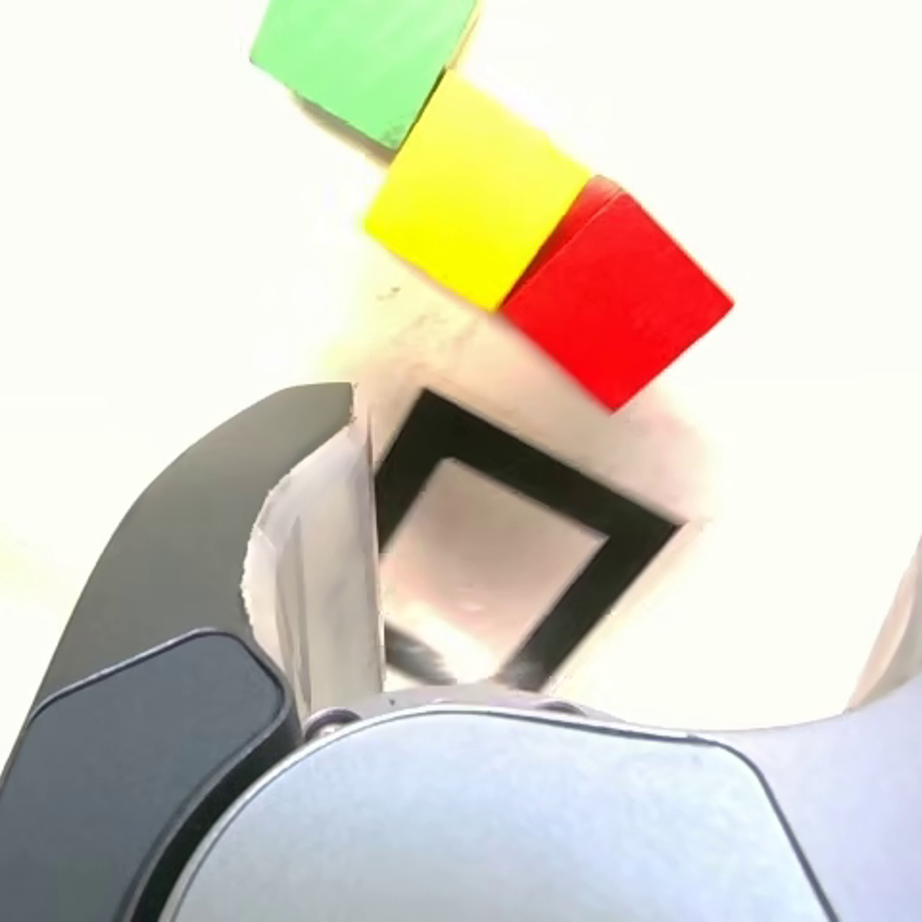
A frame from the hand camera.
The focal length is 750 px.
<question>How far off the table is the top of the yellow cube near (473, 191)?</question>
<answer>4.0 cm</answer>
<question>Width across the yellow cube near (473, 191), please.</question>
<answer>3.9 cm</answer>
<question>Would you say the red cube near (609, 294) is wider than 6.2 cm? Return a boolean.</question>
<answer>False</answer>
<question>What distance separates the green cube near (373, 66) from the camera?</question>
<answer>16.5 cm</answer>
